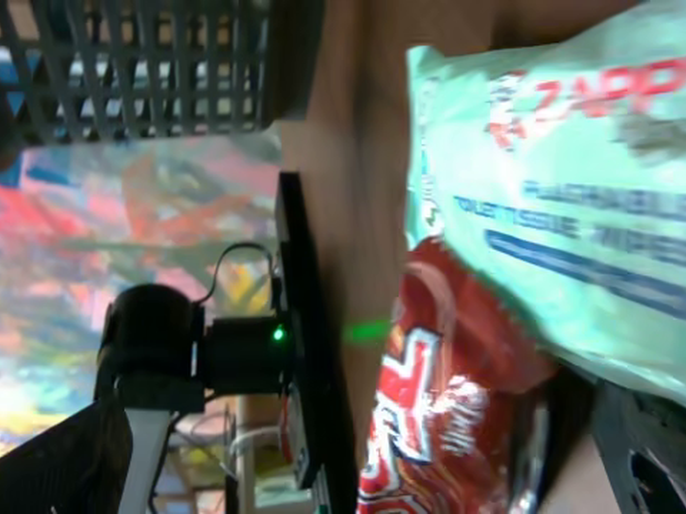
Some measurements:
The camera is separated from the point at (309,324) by 36.6 centimetres.
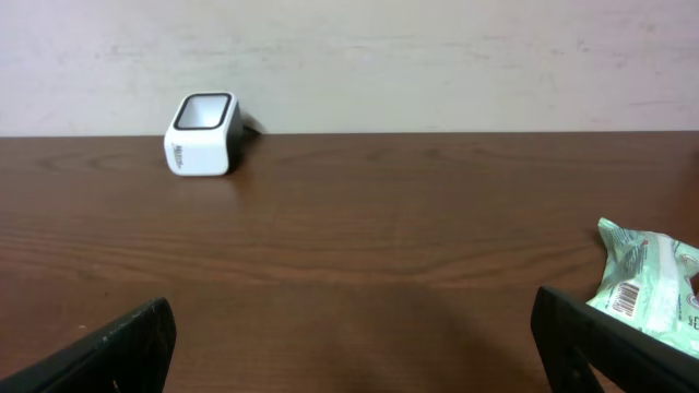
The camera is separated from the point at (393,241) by 37.4 centimetres.
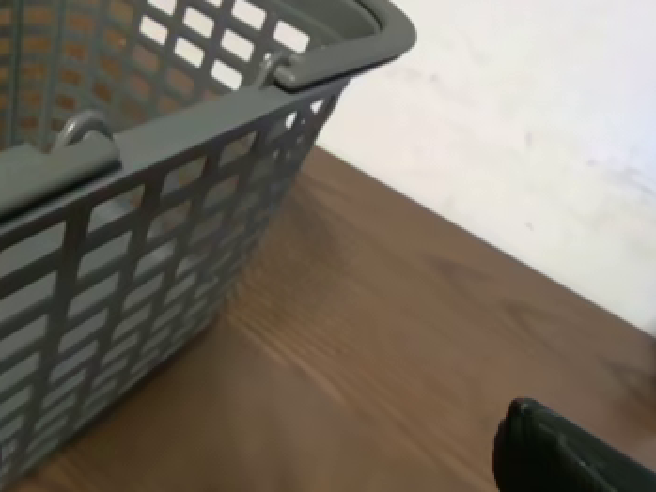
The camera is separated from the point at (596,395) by 61.1 centimetres.
